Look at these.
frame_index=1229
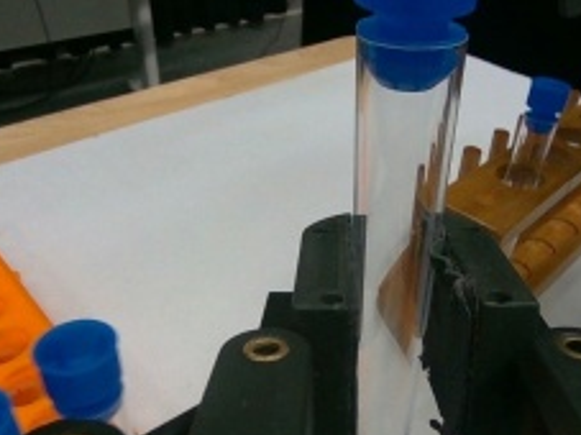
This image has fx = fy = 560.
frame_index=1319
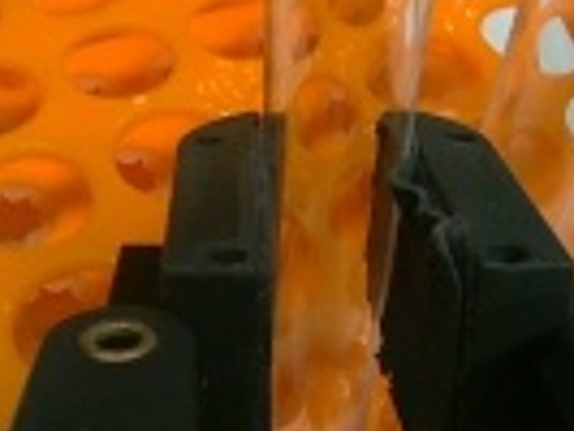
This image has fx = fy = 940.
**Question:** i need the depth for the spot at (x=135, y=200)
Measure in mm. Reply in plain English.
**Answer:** Close to 134 mm.

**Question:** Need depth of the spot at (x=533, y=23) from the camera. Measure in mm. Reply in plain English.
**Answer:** Around 89 mm.

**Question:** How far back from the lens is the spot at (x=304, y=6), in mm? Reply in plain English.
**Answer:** I'd estimate 69 mm.

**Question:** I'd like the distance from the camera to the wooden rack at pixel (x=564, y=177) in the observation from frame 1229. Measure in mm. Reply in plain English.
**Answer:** 241 mm from the camera.

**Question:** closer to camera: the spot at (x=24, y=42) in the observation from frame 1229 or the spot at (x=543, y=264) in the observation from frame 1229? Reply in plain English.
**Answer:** I'd say the spot at (x=543, y=264) in the observation from frame 1229.

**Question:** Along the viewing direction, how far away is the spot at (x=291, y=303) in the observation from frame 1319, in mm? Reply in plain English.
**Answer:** 87 mm, roughly.

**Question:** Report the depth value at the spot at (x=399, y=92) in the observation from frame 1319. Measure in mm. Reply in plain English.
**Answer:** About 74 mm.

